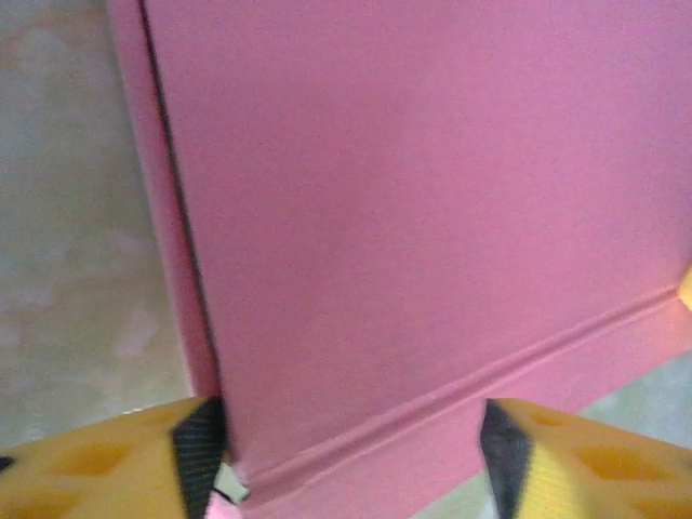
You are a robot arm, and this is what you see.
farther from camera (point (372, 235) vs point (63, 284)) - Point (372, 235).
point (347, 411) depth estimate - 13.4 cm.
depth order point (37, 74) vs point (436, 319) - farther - Point (436, 319).
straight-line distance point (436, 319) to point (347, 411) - 4.5 cm.
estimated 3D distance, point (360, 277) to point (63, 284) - 8.0 cm.
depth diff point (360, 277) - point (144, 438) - 6.5 cm.
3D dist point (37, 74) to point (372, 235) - 9.4 cm.
